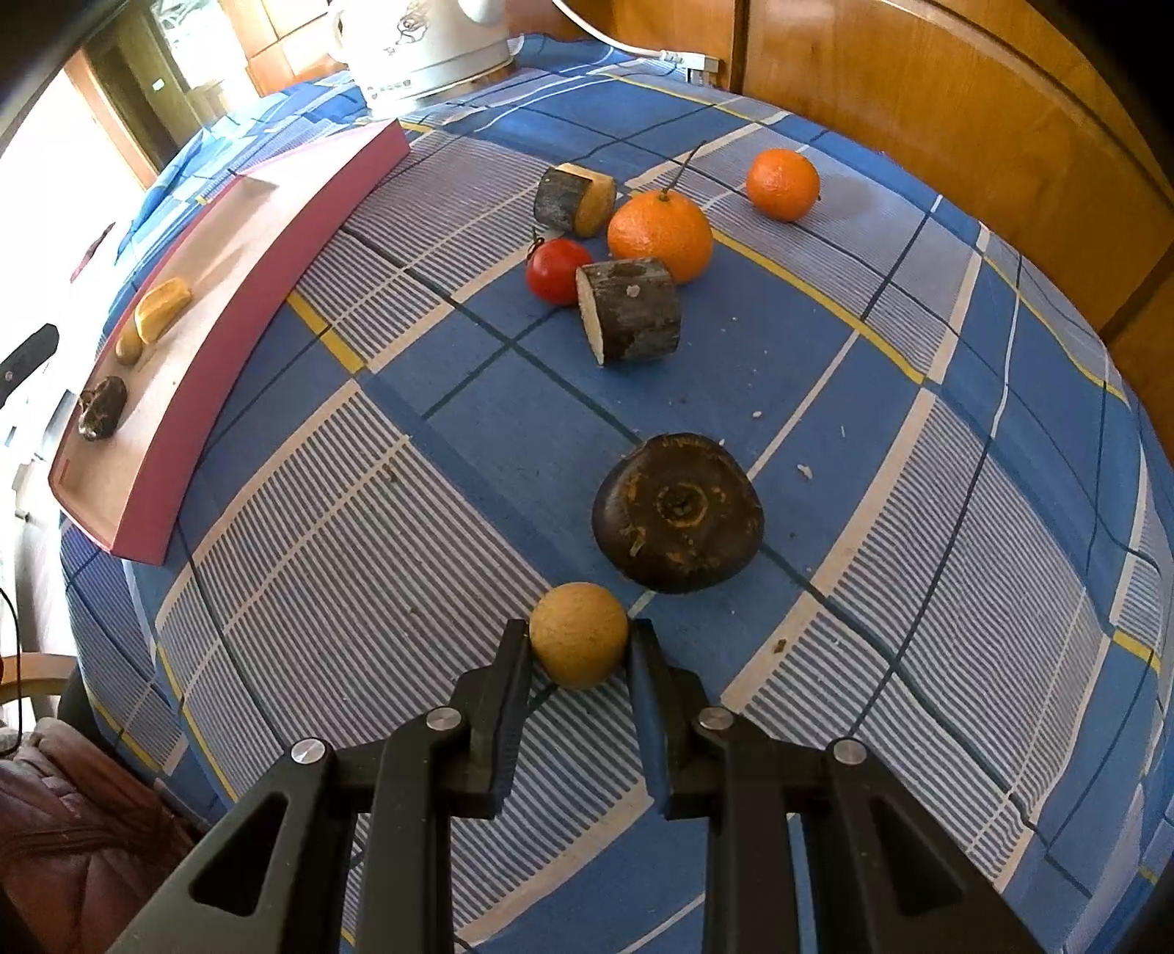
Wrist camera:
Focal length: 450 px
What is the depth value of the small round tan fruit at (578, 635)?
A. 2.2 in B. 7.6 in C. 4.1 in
C
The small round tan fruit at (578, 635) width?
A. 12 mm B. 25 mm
B
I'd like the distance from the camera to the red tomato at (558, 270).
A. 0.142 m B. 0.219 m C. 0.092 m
A
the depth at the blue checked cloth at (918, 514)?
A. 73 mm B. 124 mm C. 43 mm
B
